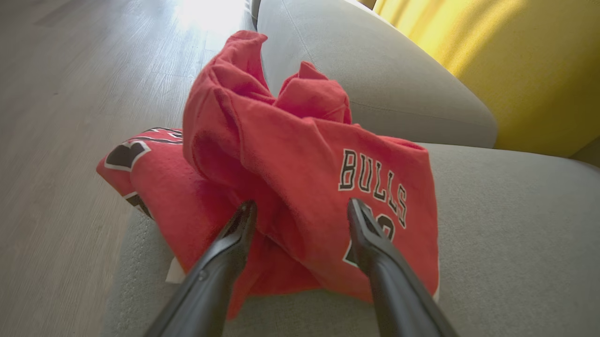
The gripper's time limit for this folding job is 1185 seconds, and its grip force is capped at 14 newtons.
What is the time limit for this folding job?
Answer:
The time limit for this job is 1185 seconds.
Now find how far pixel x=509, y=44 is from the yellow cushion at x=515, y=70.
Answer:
0.083 metres
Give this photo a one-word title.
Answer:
Laundry
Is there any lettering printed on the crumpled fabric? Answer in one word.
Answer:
Yes
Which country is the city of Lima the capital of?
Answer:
Lima is the capital of Peru.
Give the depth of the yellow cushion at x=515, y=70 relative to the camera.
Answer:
0.595 metres
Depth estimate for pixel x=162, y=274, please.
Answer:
0.171 metres
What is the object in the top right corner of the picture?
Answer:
It is a yellow piece of fabric or a cushion.
